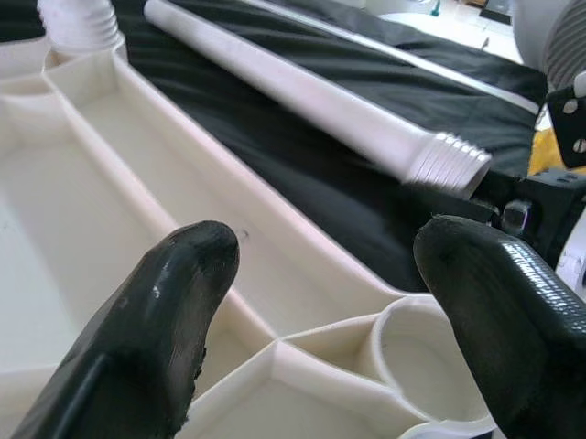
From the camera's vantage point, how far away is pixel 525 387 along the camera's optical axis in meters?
0.062

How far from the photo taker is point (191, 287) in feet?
0.232

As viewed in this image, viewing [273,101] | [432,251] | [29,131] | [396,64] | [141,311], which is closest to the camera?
[141,311]

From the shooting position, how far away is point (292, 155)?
30.4 cm

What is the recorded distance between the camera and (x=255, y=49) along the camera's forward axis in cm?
36.5

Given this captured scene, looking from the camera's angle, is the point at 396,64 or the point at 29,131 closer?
the point at 29,131

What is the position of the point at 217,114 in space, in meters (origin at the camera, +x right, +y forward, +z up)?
(-0.071, 0.331, 0.095)

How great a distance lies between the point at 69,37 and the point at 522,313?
322 millimetres

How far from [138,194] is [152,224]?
22mm

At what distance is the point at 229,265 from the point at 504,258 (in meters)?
0.062

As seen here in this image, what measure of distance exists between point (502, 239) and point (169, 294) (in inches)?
2.51

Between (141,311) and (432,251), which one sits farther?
(432,251)

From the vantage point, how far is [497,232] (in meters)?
0.077

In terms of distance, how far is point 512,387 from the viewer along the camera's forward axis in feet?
0.214

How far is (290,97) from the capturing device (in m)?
0.331

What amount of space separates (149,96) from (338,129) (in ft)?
0.481

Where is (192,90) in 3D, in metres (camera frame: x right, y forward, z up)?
(-0.099, 0.352, 0.125)

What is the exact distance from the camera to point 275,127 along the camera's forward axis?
32.9 cm

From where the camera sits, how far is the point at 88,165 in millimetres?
242

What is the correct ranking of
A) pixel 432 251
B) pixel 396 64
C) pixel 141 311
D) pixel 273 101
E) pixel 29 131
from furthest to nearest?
1. pixel 396 64
2. pixel 273 101
3. pixel 29 131
4. pixel 432 251
5. pixel 141 311

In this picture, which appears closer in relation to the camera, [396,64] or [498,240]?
[498,240]

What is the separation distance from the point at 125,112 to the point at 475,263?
288 mm

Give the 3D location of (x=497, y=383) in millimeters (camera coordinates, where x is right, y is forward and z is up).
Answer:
(38, 69, -30)
